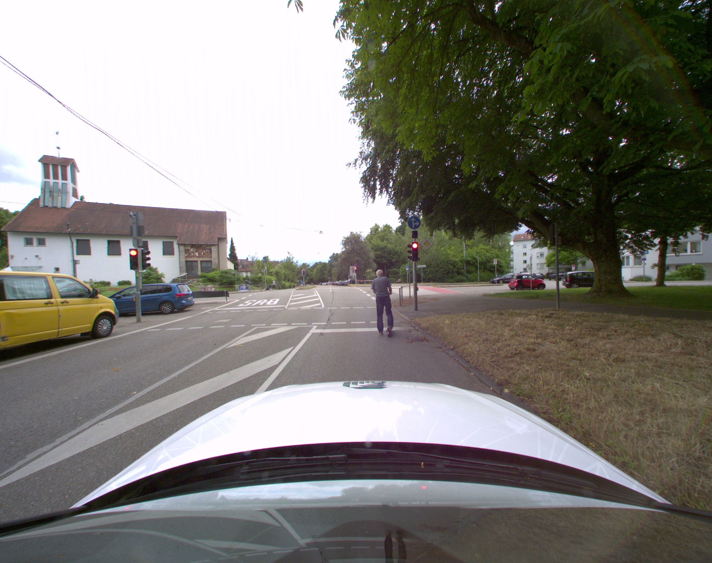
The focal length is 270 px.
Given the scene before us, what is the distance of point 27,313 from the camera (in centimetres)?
603

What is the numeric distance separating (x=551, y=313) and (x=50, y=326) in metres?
13.2

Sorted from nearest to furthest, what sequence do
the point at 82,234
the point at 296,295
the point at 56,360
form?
the point at 56,360
the point at 296,295
the point at 82,234

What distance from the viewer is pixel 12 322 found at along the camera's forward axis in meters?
5.74

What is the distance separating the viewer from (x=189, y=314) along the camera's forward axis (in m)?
13.6

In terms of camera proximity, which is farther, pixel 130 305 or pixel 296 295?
pixel 296 295

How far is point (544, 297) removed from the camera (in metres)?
13.8

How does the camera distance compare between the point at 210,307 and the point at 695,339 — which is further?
the point at 210,307

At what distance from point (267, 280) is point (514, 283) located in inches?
1654

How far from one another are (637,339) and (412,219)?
8.79 m

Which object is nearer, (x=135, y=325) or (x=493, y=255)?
(x=135, y=325)

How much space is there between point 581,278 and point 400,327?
2390cm

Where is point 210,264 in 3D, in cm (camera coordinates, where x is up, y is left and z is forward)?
(242, 2452, 4344)

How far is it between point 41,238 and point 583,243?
58.3m

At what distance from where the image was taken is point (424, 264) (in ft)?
145

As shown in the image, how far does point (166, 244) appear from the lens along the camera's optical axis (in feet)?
138

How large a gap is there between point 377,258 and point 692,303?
5377cm

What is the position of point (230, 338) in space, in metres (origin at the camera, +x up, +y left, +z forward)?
(-1.57, 3.54, 7.21)

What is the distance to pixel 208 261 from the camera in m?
43.2

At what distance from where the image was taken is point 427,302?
610 inches

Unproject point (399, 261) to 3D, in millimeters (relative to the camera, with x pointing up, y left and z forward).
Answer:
(4287, -8902, 62087)

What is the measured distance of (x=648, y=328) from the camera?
5.08 meters

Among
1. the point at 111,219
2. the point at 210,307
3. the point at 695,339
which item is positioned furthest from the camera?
the point at 111,219
